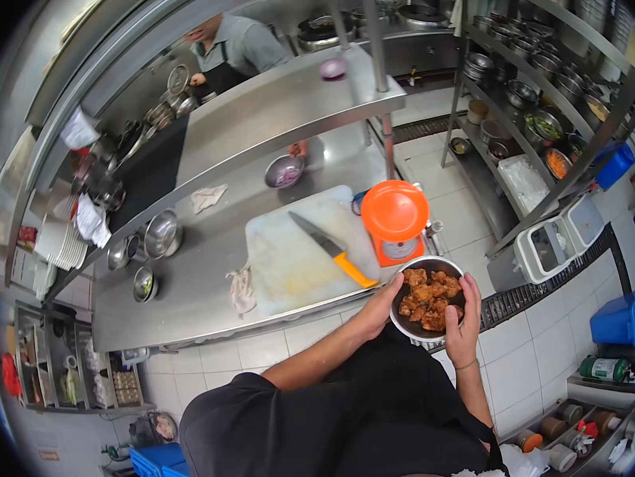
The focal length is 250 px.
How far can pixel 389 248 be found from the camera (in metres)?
0.672

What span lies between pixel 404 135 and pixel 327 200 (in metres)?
1.540

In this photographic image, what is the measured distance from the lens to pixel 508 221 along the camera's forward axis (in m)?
1.220

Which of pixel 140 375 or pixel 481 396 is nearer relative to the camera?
pixel 481 396

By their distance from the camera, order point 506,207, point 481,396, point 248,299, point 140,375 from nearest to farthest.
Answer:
point 481,396
point 248,299
point 506,207
point 140,375

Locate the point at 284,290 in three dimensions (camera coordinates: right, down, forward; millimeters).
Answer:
(-101, 156, 728)

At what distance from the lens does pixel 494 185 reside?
127.1cm

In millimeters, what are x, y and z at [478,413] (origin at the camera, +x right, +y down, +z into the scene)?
(306, 339, 301)

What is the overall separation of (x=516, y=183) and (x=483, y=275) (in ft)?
2.213

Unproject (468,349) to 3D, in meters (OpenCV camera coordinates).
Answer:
(0.277, 0.207, 0.354)

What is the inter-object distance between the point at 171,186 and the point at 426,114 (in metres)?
2.222

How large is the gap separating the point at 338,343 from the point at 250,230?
0.536 metres

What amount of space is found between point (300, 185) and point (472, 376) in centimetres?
79.6

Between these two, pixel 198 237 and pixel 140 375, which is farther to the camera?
pixel 140 375

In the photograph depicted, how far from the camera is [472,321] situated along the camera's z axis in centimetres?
36.3

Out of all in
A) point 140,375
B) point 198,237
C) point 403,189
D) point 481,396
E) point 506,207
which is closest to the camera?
point 481,396

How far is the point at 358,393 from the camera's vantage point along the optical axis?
24.7 cm

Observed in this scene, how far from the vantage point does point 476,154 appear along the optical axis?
1366 mm

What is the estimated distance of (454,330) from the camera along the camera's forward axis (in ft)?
1.210

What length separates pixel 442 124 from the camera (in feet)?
5.961

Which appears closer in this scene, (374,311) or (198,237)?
(374,311)

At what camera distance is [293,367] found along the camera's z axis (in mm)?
414

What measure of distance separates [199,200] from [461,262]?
1.591m
